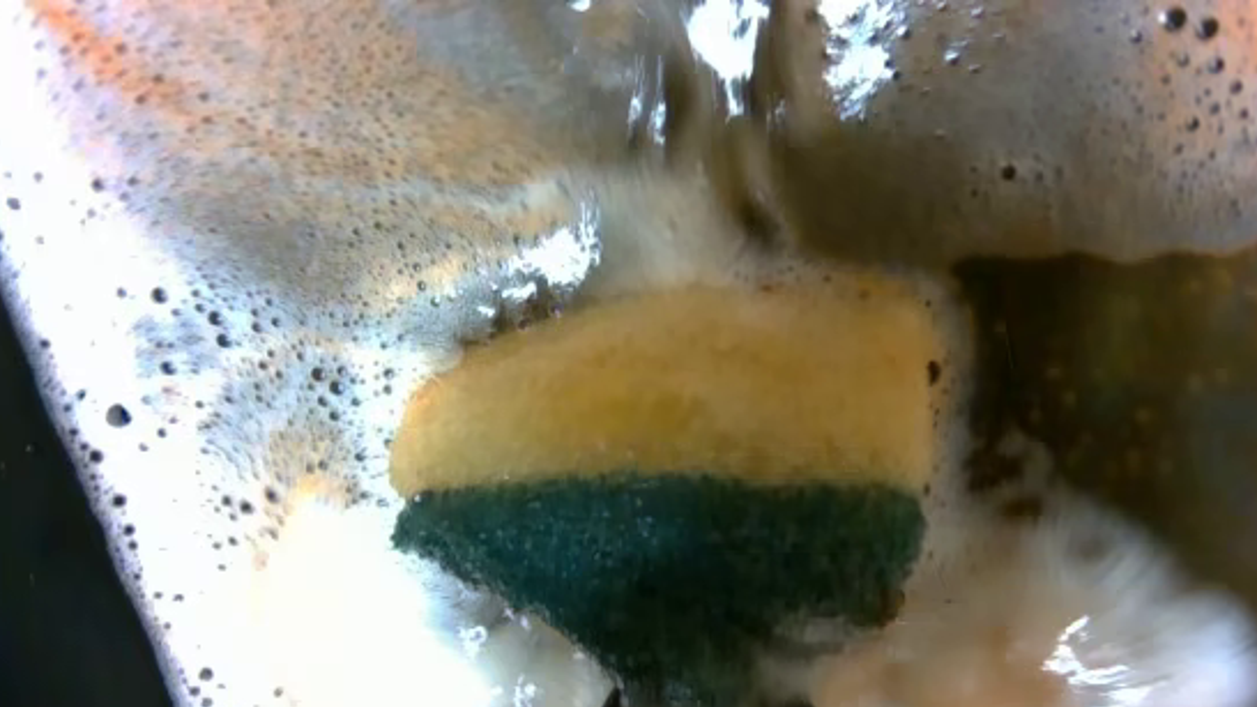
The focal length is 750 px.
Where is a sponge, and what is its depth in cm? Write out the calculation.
Location: (661, 457)
Opposite edges: (661, 294), (676, 694)
Size in the image = sqrt((676 - 661)**2 + (694 - 294)**2) = 400 px
True size ~ 4.2 cm
Depth = focal length * true size / size in the image = 750 * 4.2 / 400 = 7.9 cm
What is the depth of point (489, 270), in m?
0.08
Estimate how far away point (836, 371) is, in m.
0.08
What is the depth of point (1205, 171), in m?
0.07
